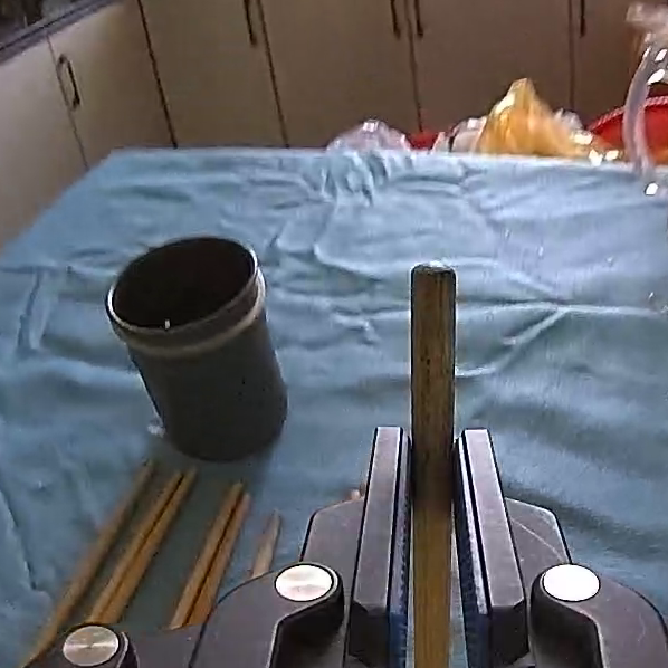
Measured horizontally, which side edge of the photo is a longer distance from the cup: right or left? right
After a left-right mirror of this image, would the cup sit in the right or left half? right
